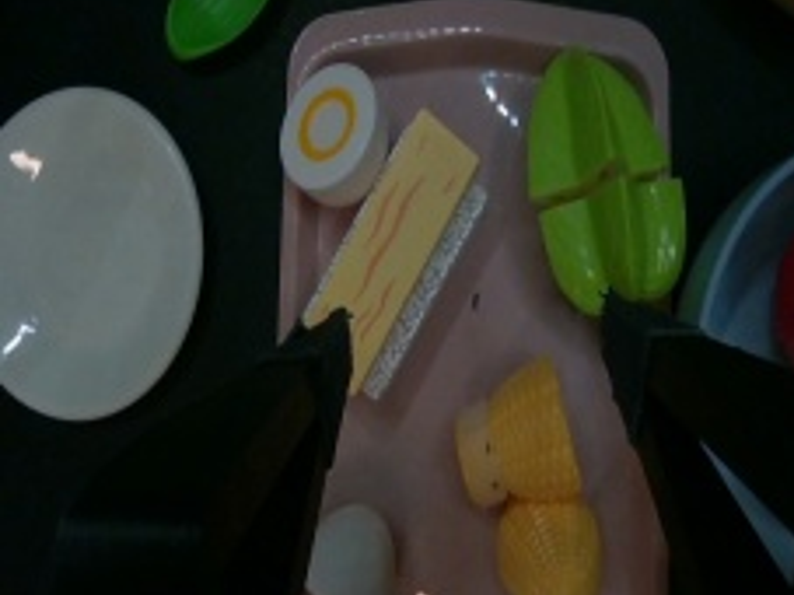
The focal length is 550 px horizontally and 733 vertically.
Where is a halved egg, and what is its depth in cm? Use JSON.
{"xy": [334, 127], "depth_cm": 21.1}
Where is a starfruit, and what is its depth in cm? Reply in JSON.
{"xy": [603, 176], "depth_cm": 19.0}
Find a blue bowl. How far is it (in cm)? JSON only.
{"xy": [739, 239], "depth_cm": 18.8}
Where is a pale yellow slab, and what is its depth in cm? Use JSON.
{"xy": [397, 246], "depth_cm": 21.1}
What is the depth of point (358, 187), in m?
0.213
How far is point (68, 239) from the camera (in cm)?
24.2
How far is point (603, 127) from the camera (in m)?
0.191
